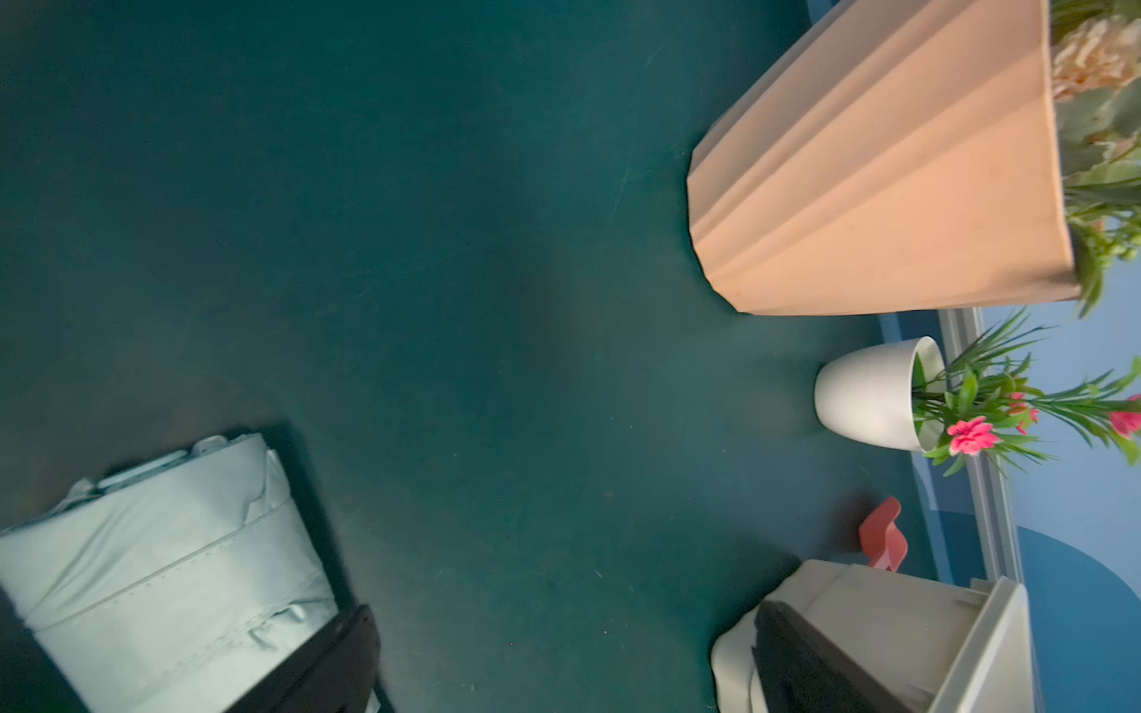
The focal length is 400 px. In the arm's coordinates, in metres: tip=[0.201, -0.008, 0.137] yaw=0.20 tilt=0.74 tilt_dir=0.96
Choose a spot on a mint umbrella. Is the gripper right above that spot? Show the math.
Mint umbrella: at (161, 556)
Going straight down, the gripper lands at: (426, 491)
Error right in the picture ~ -0.089 m
Error up in the picture ~ 0.001 m
Picture right, in the arm's axes = (cos(yaw), sin(yaw)) = (cos(0.20), sin(0.20)) = (0.980, 0.199)
Picture up, in the arm's axes = (-sin(yaw), cos(yaw)) = (-0.199, 0.980)
Move = error right * picture right + error up * picture up = -0.089 * (0.980, 0.199) + 0.001 * (-0.199, 0.980) = (-0.087, -0.017) m
Target = tip + move = (0.201, -0.008) + (-0.087, -0.017) = (0.114, -0.025) m
Distance to move = sqrt((-0.087)**2 + (-0.017)**2) = 0.089 m
Lined up (within 0.02 m)? 0.089 >= 0.02, so no
